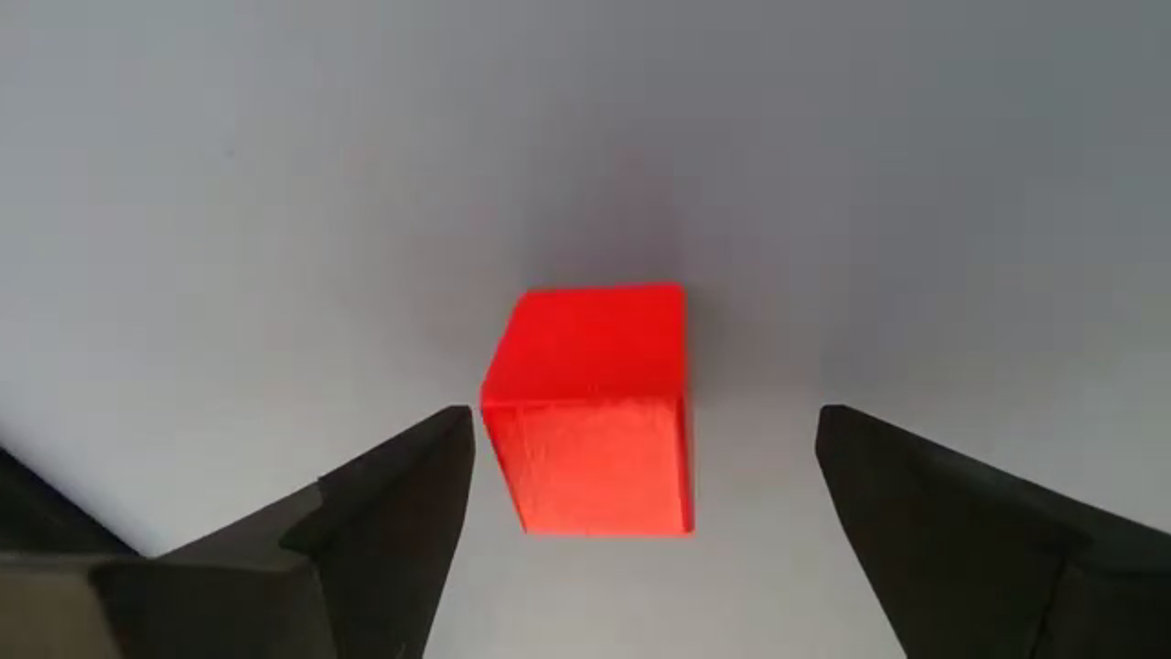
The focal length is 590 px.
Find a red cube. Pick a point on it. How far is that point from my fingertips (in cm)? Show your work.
Where the fingertips would meet: at (645, 438), depth ≈ 11.0 cm
Red cube: at (591, 409), depth ≈ 8.3 cm
Ahead = object depth - fingertip depth = 8.3 - 11.0 = -2.7 cm
Right of the fingertips ≈ -1.0 cm
Down from the fingertips ≈ -0.9 cm
Total distance = sqrt(ahead^2 + right^2 + down^2) = sqrt((-2.7)^2 + (-1.0)^2 + (-0.9)^2) = 3.0 cm
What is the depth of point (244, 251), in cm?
11.1
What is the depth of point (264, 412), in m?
0.138
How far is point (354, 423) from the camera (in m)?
0.136
